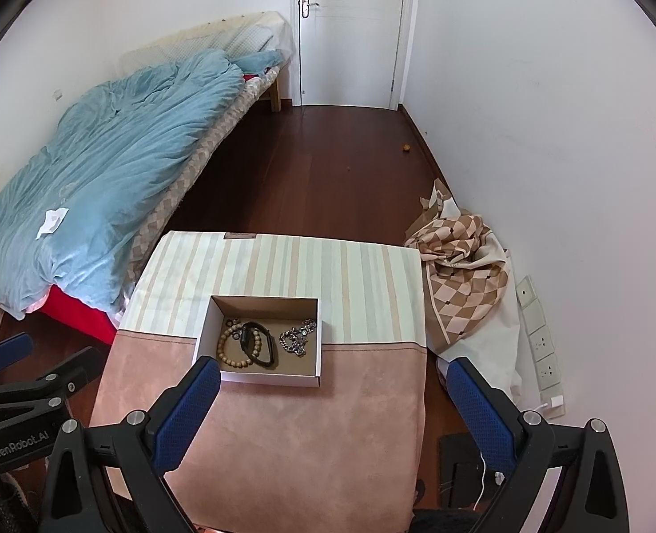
Input: From where this photo was taken, how far away is the point at (373, 443)?
Output: 337 mm.
Input: In this picture, how far from the camera is the point at (373, 253)?
Output: 552 mm.
Input: Distance from the point at (305, 273) to the point at (454, 482)?
Output: 771 mm.
Input: Checking: how far is the point at (496, 243) from my camera right now?
Output: 819 mm.
Input: is the point at (305, 273) behind the point at (165, 117) depth-wise
Return a boolean.
Output: False
